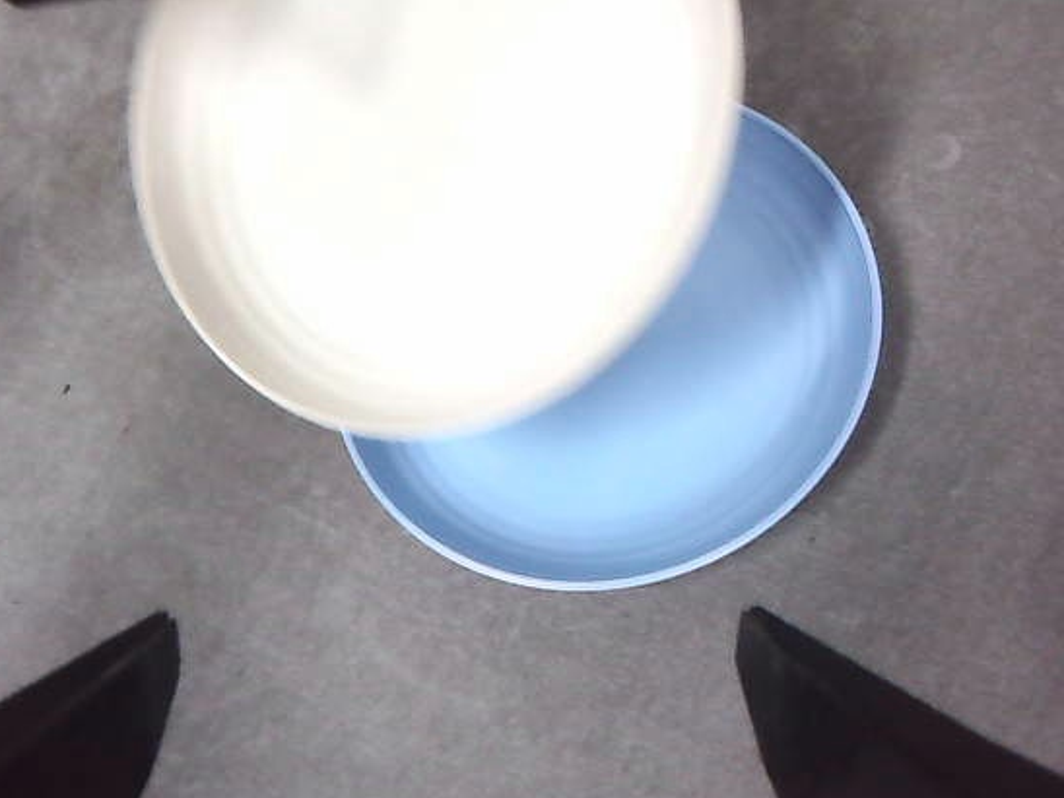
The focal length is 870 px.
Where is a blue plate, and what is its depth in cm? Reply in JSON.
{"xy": [696, 422], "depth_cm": 31.7}
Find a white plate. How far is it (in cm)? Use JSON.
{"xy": [433, 189], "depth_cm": 27.6}
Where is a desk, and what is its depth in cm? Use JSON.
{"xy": [463, 742], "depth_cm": 31.0}
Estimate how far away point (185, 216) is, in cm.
29.5
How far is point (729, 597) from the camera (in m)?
0.30
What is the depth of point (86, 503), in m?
0.39
